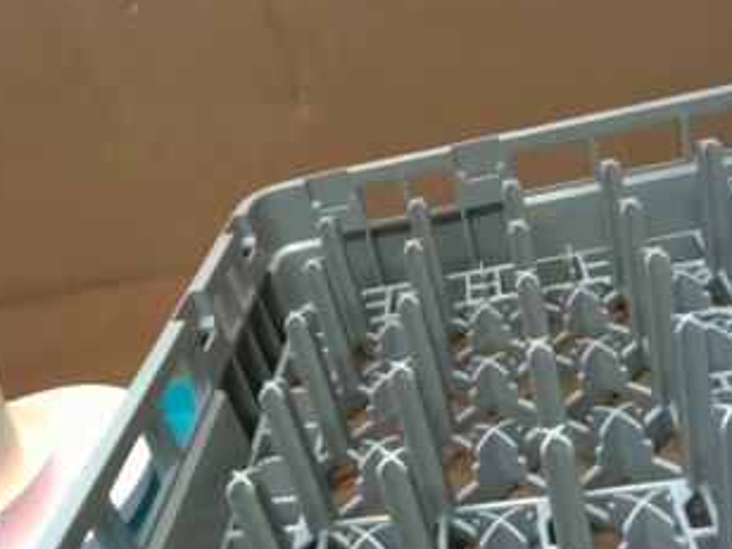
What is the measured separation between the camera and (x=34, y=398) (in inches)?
19.29

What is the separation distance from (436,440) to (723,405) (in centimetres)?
13.5

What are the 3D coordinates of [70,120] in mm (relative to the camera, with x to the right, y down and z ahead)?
(-245, -128, 633)

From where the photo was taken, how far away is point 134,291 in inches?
26.64

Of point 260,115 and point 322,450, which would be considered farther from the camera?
point 260,115

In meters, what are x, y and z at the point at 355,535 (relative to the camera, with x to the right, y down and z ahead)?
(-0.004, 0.109, 0.324)

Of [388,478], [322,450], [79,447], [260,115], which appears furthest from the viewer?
[260,115]

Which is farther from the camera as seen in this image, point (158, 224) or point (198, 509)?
point (158, 224)

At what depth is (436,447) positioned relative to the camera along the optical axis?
0.313 m

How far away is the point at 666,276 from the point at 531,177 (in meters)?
0.207

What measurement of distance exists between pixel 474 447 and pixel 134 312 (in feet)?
1.269

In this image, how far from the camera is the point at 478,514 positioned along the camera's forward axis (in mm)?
313

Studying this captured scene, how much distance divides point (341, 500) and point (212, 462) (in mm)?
63

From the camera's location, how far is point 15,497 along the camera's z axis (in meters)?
0.352

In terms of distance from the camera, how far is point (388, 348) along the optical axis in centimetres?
44.6

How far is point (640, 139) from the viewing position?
499 mm

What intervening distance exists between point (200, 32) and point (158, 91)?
0.204 ft

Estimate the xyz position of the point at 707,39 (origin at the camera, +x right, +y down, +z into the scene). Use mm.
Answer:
(237, -164, 533)

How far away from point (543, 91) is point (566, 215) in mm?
138

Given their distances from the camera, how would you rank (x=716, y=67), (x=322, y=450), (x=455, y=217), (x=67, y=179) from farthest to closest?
1. (x=67, y=179)
2. (x=716, y=67)
3. (x=455, y=217)
4. (x=322, y=450)

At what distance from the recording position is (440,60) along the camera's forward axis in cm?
56.6

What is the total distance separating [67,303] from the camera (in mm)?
697
